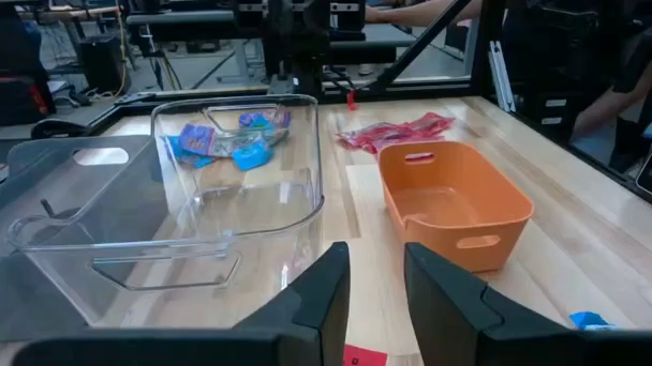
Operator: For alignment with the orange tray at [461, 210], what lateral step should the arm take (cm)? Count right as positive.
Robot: 11.0
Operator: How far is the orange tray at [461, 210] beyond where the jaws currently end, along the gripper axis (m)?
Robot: 0.241
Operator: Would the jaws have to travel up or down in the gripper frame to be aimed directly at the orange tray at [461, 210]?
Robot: down
